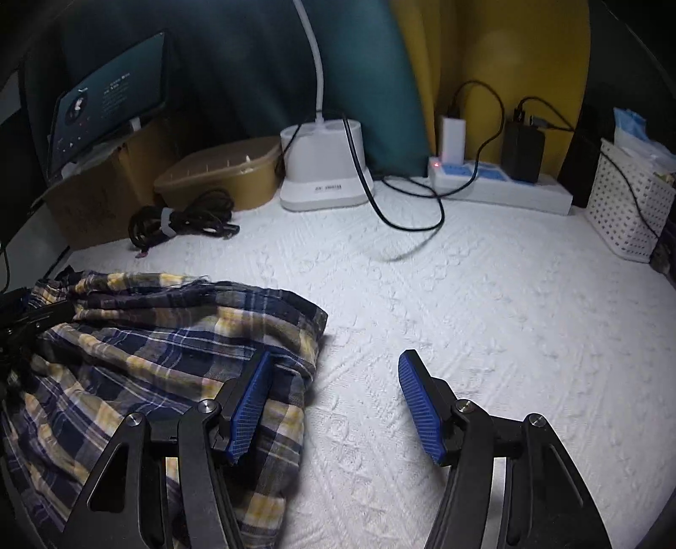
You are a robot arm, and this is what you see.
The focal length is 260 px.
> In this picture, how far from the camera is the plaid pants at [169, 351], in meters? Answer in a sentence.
It's 0.108 m away.
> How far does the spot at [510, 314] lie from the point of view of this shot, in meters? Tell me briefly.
About 0.144 m.
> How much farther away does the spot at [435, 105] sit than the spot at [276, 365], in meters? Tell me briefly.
Close to 0.116 m.
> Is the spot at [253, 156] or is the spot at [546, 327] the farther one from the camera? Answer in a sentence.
That would be the spot at [253, 156].
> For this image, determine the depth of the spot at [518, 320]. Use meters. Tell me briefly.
Depth: 0.139 m.
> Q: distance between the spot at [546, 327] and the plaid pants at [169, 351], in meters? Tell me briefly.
Best guess: 0.227 m.
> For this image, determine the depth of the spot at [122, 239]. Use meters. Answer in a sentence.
It's about 0.282 m away.
